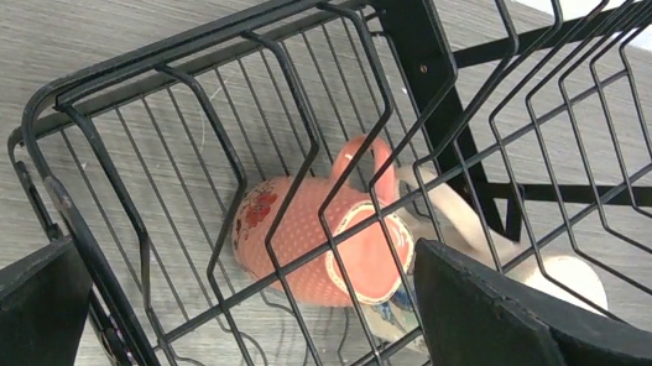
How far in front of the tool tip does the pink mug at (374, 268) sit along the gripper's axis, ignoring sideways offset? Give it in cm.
7.2
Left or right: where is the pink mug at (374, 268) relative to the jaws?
right
